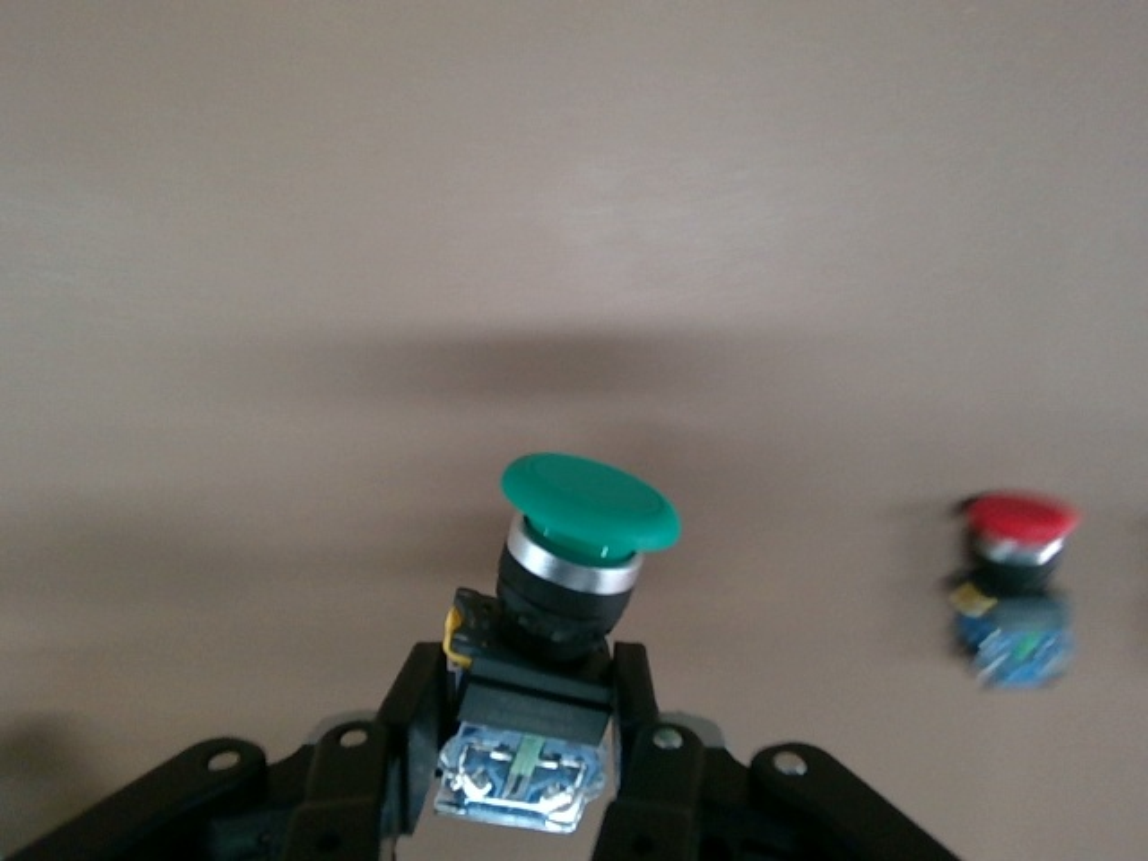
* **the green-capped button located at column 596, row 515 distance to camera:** 0.143 meters
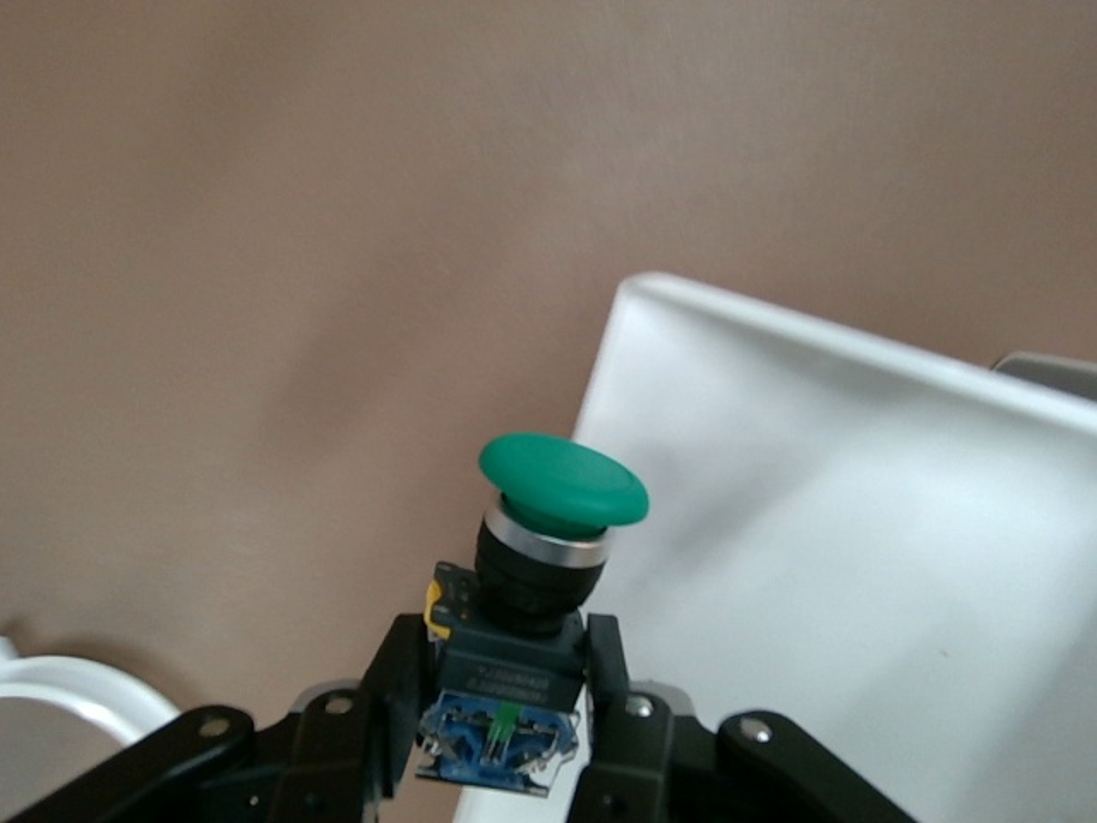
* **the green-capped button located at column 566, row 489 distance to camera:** 0.141 meters
